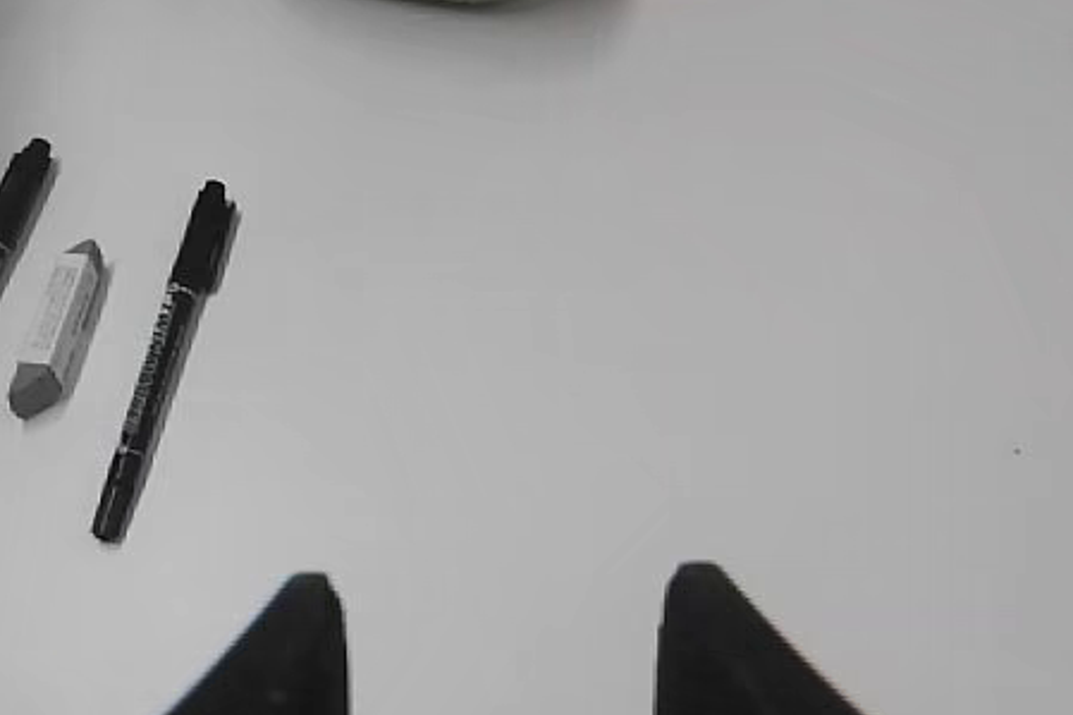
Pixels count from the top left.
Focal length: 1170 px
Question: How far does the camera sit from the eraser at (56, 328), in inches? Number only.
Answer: 14.8

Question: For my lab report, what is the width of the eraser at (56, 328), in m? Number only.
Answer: 0.020

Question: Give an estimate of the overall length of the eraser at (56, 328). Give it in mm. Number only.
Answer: 63

